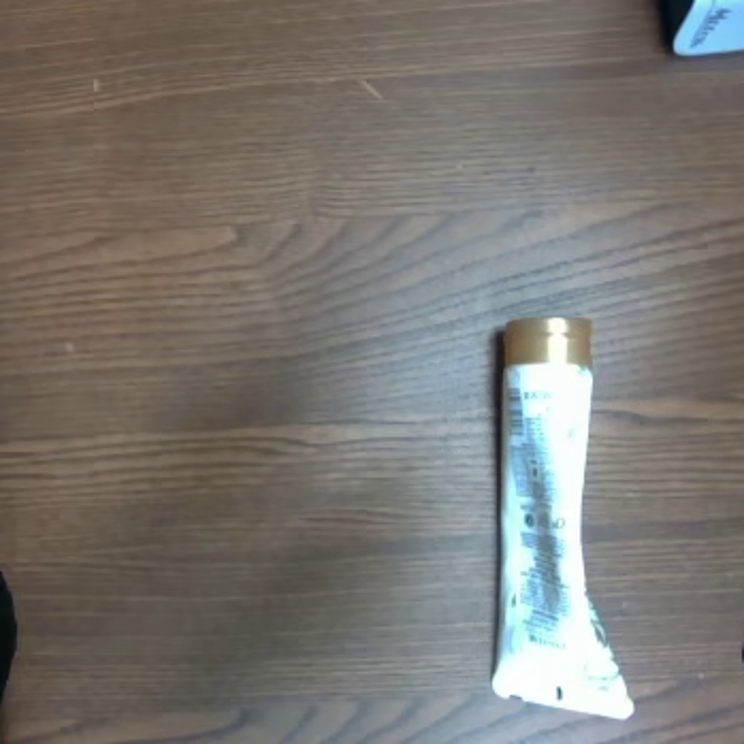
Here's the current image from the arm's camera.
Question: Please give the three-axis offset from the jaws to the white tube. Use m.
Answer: right by 0.097 metres, down by 0.229 metres, forward by 0.186 metres

